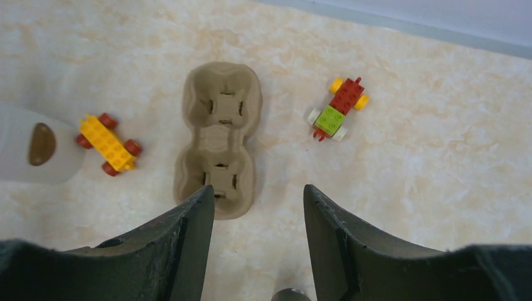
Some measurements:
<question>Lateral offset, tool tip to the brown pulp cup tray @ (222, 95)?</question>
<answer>Just about 0.062m left.</answer>
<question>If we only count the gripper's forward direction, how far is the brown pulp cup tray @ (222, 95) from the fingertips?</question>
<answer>The brown pulp cup tray @ (222, 95): 0.252m.</answer>
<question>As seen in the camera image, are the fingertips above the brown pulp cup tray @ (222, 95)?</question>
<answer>No.</answer>
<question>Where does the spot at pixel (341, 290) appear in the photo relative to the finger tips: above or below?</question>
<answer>In the photo, the spot at pixel (341, 290) is below the finger tips.</answer>
